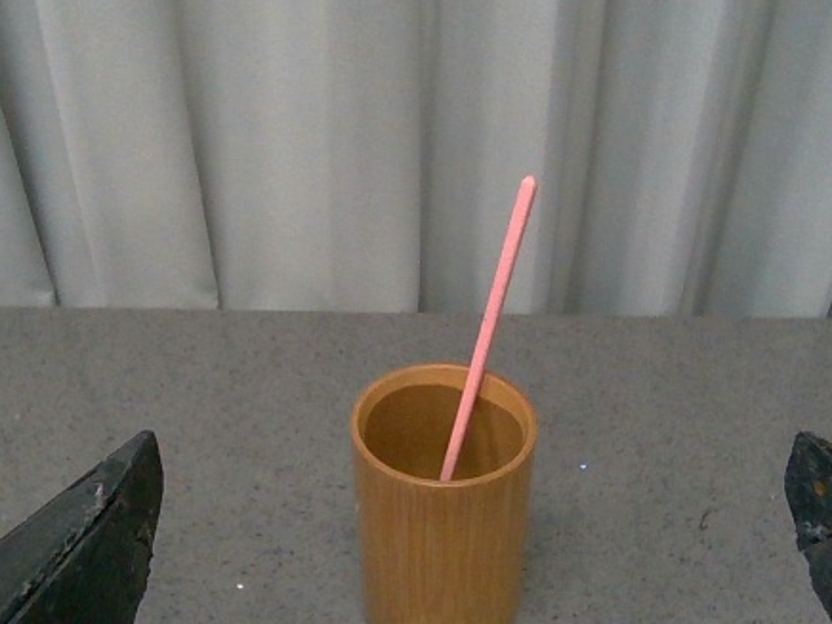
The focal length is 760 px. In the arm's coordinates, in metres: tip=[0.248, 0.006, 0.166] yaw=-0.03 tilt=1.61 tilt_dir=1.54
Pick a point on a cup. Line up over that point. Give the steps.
Cup: pixel (441, 544)
Going straight down, the gripper lands: below the picture
Offset right in the picture ≈ 0.006 m
Offset up in the picture ≈ 0.154 m
Picture right, in the arm's axes = (cos(yaw), sin(yaw)) = (cos(-0.03), sin(-0.03)) = (1.000, -0.030)
Picture up, in the arm's axes = (-sin(yaw), cos(yaw)) = (0.030, 1.000)
Move = offset right · picture right + offset up · picture up = 0.006 · (1.000, -0.030) + 0.154 · (0.030, 1.000) = (0.011, 0.154) m
Target = tip + move = (0.248, 0.006) + (0.011, 0.154) = (0.259, 0.160) m
Length of the move = √(0.011² + 0.154²) = 0.154 m
Lined up already (within 0.02 m)? 0.154 ≥ 0.02, so no
